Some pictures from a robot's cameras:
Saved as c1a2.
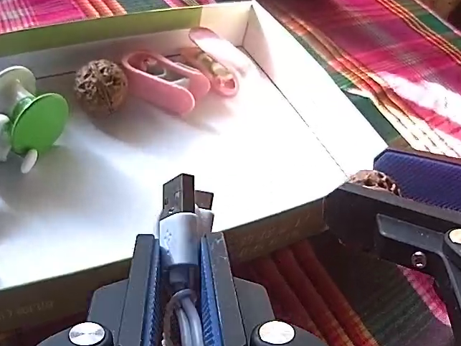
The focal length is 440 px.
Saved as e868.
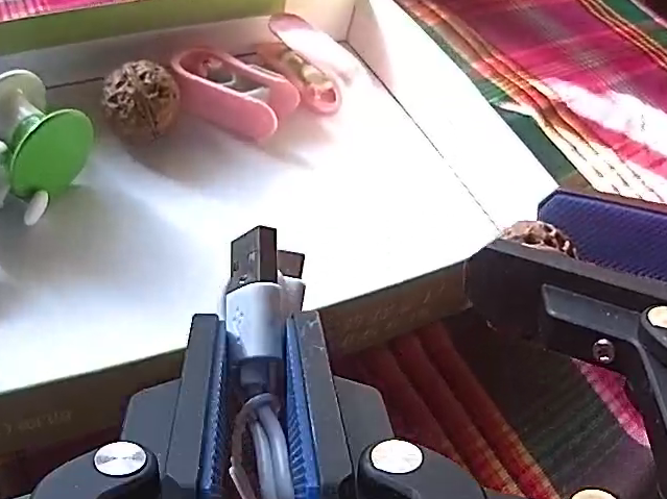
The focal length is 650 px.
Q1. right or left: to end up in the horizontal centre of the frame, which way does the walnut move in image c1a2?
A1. right

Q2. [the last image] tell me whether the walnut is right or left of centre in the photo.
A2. left

